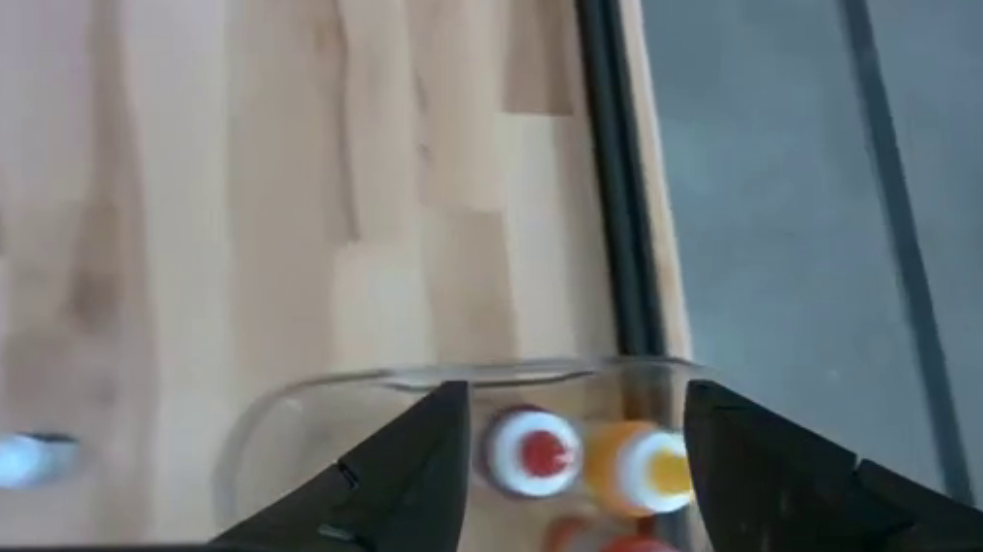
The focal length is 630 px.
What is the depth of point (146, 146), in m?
0.29
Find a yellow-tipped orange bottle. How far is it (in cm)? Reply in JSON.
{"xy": [636, 475], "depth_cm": 21.3}
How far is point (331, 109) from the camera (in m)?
0.31
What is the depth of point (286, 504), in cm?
6.4
